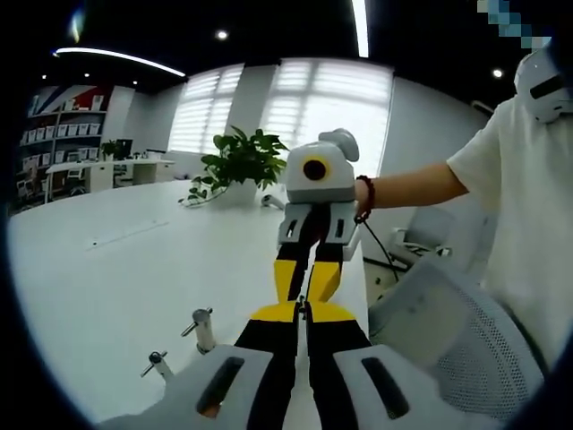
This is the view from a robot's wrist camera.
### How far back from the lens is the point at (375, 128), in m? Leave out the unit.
2.05

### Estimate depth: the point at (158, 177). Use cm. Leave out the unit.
237

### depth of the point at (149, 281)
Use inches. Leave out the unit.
9

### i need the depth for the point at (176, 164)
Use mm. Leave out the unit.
3096

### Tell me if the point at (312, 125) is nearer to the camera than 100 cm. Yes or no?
no

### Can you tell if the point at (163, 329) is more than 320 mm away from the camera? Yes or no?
no

